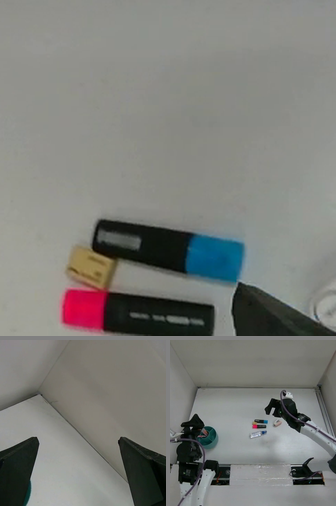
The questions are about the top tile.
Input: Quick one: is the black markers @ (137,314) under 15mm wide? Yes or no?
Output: No
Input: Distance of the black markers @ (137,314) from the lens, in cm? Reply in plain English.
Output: The z-distance from the camera to the black markers @ (137,314) is 36cm.
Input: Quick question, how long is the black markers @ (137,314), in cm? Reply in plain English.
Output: The maximum extent of the black markers @ (137,314) is roughly 10cm.
